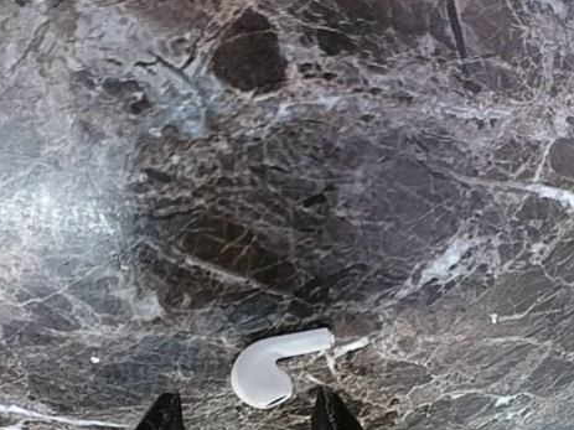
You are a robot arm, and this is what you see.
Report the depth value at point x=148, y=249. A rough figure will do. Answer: Somewhere near 0.10m.
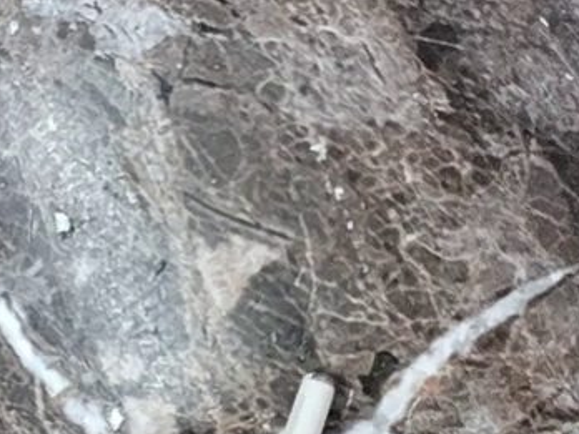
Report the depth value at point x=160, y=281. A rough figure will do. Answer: Somewhere near 0.10m.
